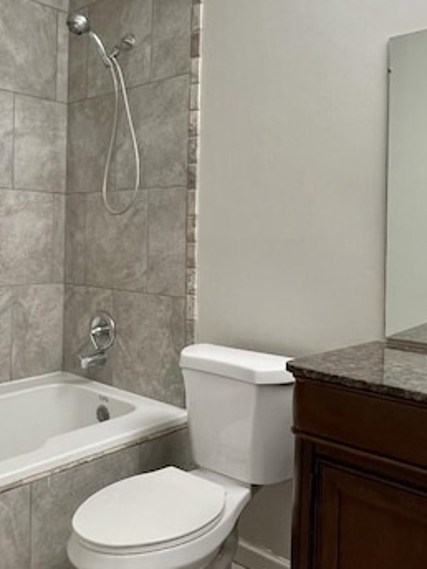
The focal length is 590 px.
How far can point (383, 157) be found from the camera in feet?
6.10

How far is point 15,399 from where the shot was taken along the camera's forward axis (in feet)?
8.61

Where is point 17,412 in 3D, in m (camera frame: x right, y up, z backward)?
(-0.89, -0.57, -2.63)

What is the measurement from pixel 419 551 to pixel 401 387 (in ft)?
1.12

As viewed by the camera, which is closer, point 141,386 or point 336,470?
point 336,470

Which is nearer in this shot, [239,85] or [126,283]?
[239,85]

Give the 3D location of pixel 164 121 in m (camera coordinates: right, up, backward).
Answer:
(-0.21, 0.69, -2.41)

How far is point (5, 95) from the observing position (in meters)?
2.57

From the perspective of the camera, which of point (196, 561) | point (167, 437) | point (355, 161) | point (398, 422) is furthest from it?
point (167, 437)

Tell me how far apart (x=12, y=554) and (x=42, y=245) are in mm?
1470

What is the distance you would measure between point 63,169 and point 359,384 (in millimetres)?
2041

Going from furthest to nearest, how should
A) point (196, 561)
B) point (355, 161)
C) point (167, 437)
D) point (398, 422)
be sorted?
point (167, 437)
point (355, 161)
point (196, 561)
point (398, 422)

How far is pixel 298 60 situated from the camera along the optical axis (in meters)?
2.02

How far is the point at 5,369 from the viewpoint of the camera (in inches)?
107

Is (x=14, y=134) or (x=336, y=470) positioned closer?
(x=336, y=470)

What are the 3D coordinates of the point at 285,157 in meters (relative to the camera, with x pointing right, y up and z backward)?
(0.24, 0.46, -2.07)

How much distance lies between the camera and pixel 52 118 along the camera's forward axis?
9.13ft

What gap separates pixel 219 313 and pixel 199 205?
1.43 feet

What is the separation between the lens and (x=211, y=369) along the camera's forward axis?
6.54 feet

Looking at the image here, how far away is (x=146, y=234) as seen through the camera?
2.52m

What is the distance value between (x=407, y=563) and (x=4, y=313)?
200cm

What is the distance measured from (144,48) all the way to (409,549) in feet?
6.82

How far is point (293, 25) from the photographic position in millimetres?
2023
